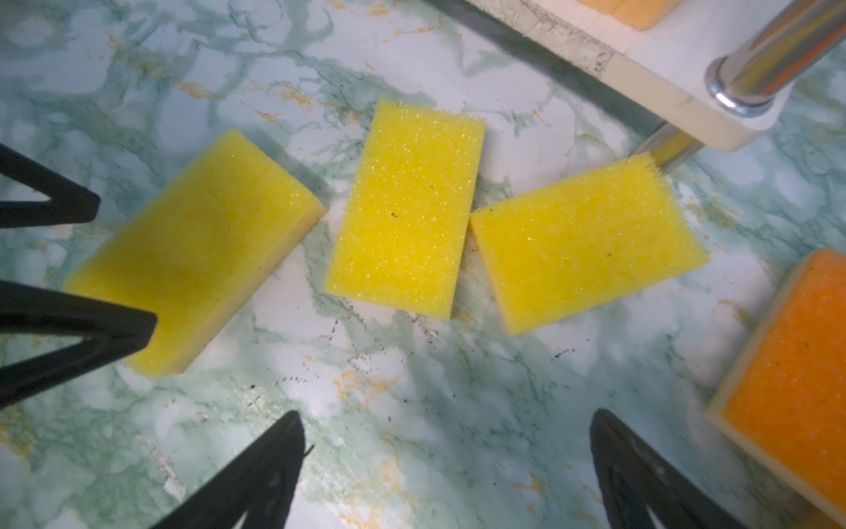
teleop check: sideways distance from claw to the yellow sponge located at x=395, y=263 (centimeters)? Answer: left: 2.5 cm
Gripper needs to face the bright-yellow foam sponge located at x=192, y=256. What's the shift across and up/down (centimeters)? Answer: left: 13.2 cm / up: 1.7 cm
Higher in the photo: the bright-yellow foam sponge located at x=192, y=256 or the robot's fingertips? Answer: the bright-yellow foam sponge located at x=192, y=256
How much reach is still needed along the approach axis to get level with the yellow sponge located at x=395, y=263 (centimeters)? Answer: 7.6 cm
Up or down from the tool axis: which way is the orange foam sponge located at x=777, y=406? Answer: down
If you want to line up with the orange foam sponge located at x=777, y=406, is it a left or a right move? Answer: right
